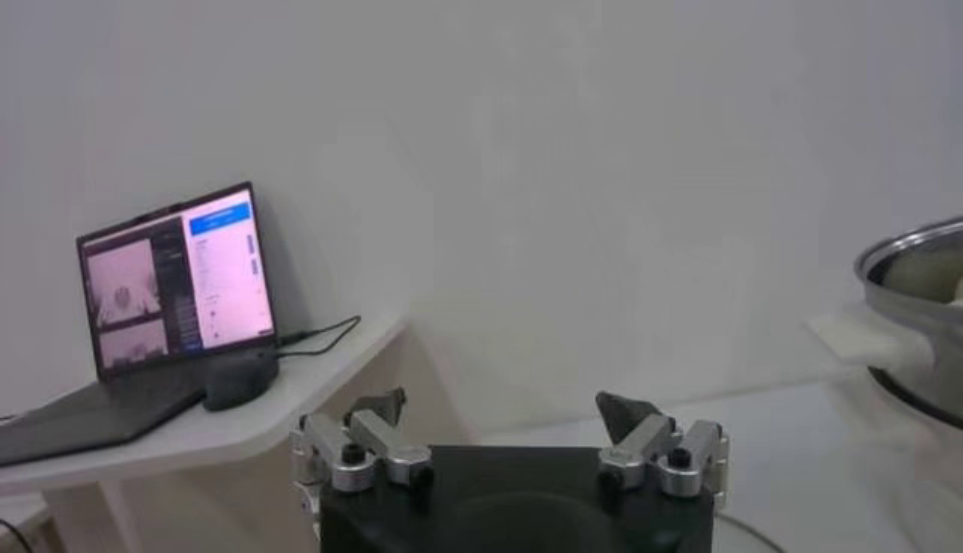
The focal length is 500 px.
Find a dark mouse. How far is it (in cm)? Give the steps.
Position in the image: (238, 380)
Endpoints: (207, 392), (276, 368)
Size in the image = √((276 - 207)² + (392 - 368)²) = 73 px
Actual size ≈ 7.8 cm
Distance = focal length × actual size / size in the image = 500 × 7.8 / 73 = 53.4 cm
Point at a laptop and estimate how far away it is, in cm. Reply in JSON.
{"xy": [172, 265], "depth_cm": 76.7}
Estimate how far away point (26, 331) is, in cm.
90.3
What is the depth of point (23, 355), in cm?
91.9
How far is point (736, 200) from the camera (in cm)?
59.6
